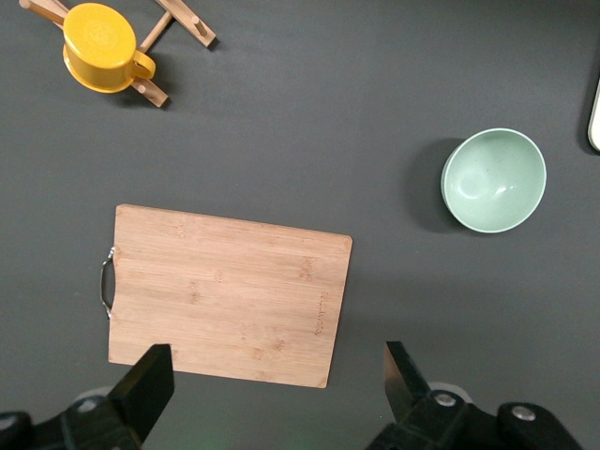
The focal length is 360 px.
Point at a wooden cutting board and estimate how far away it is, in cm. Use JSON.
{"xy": [242, 295], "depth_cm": 52.4}
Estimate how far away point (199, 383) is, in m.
0.556
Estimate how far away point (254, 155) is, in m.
0.501
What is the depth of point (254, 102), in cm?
48.9
